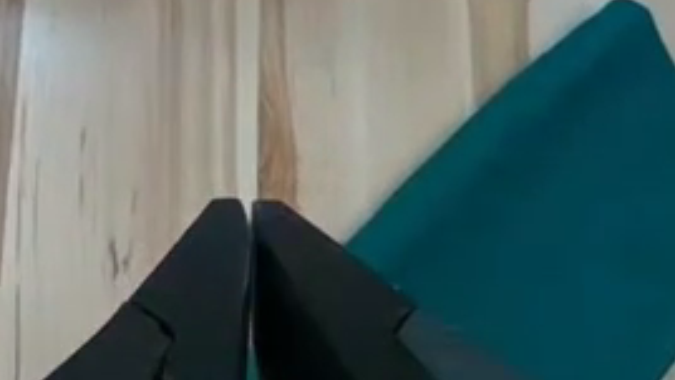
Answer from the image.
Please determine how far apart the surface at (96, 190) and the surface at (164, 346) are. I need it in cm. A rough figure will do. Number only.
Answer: 21
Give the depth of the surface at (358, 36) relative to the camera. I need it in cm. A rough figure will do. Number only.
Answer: 33
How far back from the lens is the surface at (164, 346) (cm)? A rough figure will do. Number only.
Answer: 7
